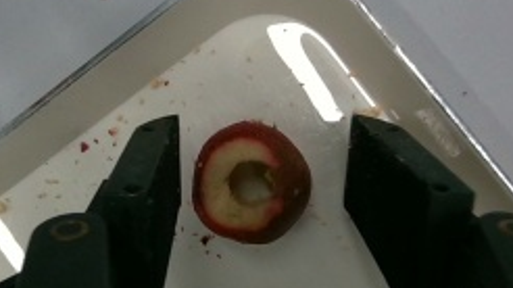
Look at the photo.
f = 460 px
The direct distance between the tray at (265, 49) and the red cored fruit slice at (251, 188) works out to 4.1 cm.
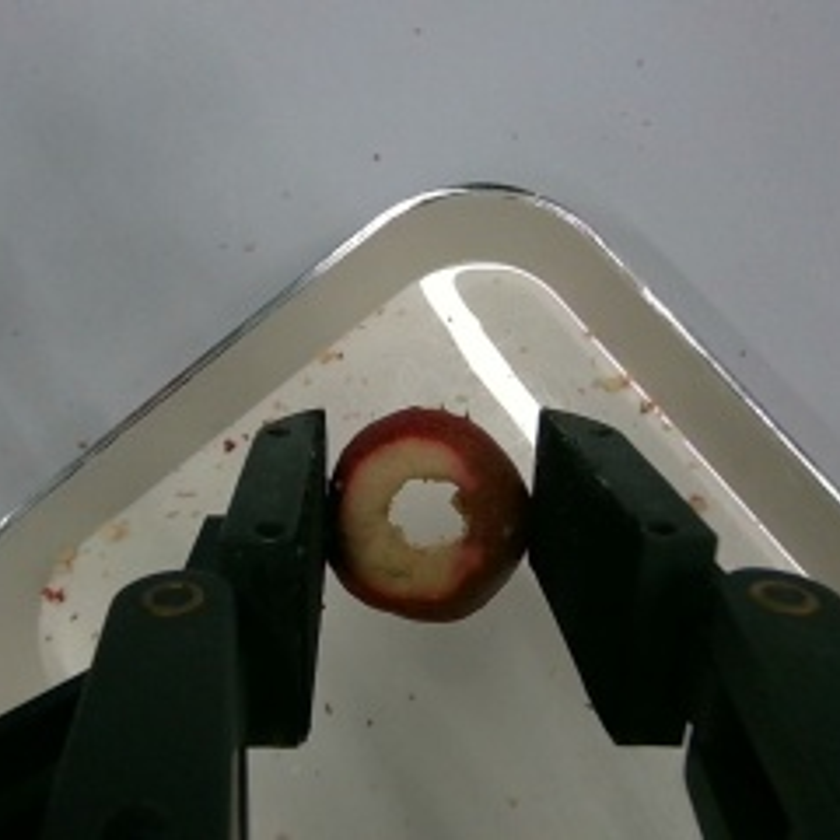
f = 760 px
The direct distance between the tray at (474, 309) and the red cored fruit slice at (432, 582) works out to 8.6 cm.
